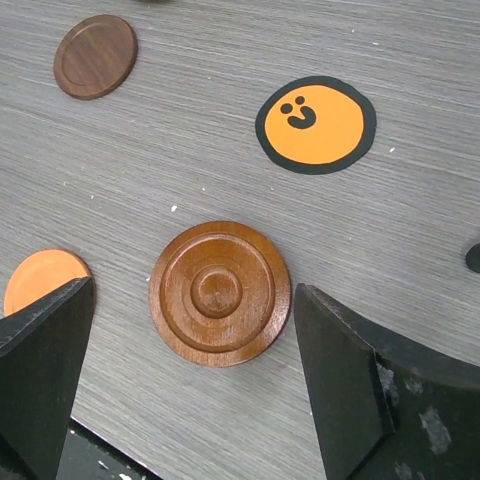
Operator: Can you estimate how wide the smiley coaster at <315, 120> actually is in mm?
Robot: 90mm
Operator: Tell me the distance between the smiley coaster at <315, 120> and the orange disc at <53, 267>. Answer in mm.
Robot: 250mm
